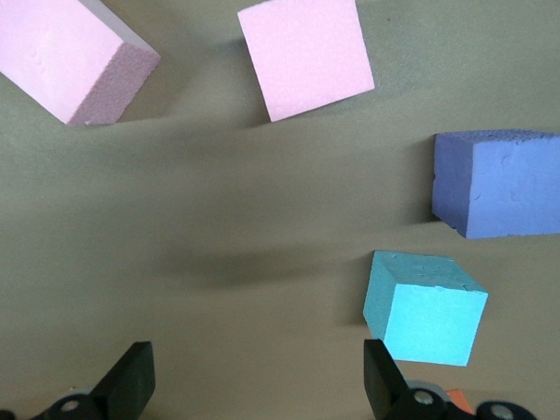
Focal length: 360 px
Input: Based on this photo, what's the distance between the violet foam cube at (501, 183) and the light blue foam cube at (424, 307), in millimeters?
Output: About 91 mm
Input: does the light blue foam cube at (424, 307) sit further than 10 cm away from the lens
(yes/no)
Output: Yes
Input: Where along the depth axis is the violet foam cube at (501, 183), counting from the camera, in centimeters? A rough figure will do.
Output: About 21 cm
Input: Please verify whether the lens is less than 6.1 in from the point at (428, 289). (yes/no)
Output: No
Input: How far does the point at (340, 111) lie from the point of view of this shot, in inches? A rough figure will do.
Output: About 10 in
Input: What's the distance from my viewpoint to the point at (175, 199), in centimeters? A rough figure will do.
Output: About 28 cm
